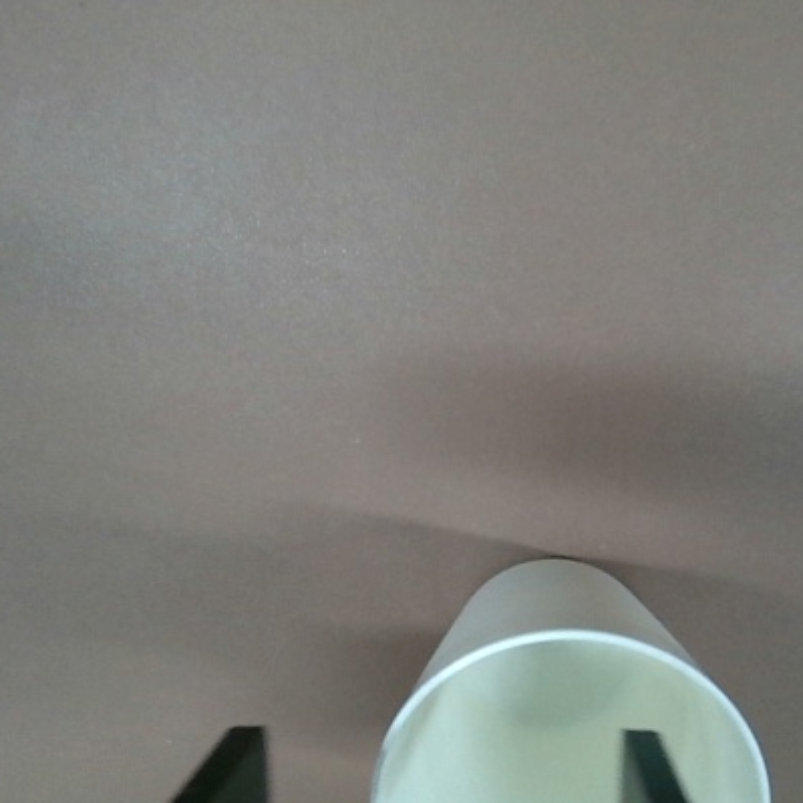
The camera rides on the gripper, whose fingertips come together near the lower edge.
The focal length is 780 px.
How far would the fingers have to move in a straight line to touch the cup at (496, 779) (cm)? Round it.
It's 4 centimeters.
